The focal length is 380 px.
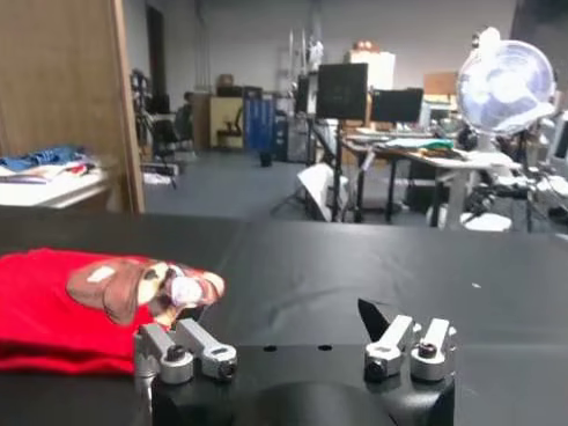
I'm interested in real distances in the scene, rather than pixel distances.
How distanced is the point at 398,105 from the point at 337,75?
71.27 inches

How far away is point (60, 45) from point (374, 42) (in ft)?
21.20

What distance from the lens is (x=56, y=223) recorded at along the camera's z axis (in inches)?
27.28

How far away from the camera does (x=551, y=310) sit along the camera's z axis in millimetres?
460

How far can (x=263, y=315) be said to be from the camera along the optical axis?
1.404 ft

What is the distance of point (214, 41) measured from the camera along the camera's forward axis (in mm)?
6998

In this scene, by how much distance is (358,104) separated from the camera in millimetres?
2172

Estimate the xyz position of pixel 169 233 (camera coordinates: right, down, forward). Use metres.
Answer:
(-0.205, 0.036, 0.673)

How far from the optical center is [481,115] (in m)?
1.52

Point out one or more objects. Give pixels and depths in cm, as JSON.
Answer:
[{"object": "shirt", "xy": [37, 307], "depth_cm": 35.7}]

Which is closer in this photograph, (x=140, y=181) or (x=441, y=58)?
(x=140, y=181)

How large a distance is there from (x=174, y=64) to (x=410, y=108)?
489.6cm

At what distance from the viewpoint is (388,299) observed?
0.47 metres

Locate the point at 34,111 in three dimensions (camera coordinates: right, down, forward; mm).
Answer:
(-997, -403, 1479)

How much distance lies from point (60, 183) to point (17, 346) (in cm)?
85.8

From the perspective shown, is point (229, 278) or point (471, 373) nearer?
point (471, 373)

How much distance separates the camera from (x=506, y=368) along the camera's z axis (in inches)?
14.12

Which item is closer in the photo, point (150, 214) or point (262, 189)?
point (150, 214)
